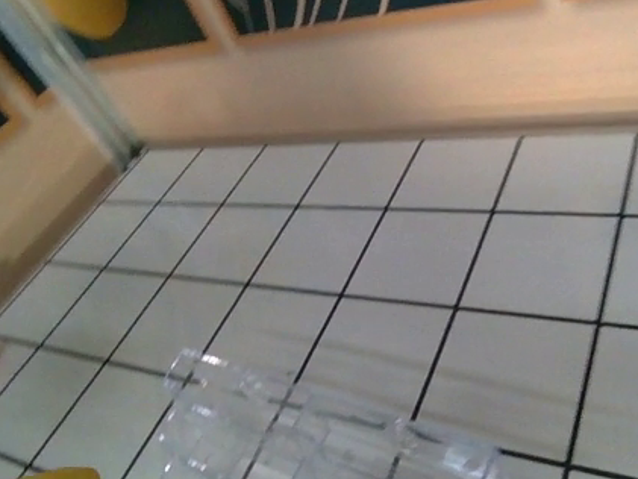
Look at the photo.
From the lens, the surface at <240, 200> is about 64.5 cm away.
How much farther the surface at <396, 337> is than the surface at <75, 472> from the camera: 33.8 cm.
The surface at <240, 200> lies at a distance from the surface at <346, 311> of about 22.8 cm.
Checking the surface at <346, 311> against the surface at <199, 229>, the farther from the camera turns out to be the surface at <199, 229>.
